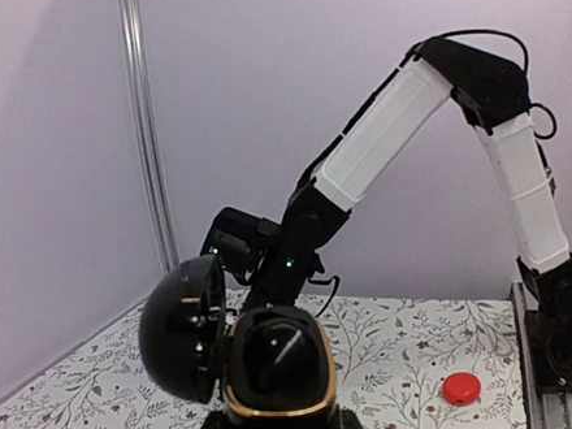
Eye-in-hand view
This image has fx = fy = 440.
the spot at pixel (150, 168) camera depth: 94 cm
estimated depth of the spot at pixel (243, 194): 89 cm
the spot at pixel (142, 427) depth (from camera): 50 cm
distance from the spot at pixel (243, 194) to the spot at pixel (150, 168): 23 cm
the spot at pixel (83, 25) / the spot at pixel (76, 415) distance: 69 cm
the spot at pixel (553, 284) distance from viewpoint: 47 cm
